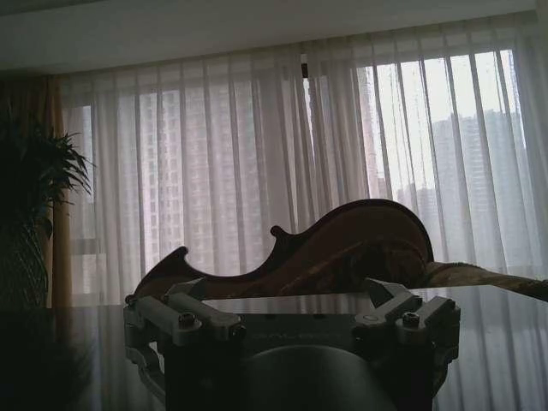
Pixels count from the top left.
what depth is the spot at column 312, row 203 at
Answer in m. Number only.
2.40
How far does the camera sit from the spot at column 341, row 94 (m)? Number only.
2.47
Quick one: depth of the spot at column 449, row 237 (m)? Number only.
2.29
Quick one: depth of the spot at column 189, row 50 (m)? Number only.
2.32
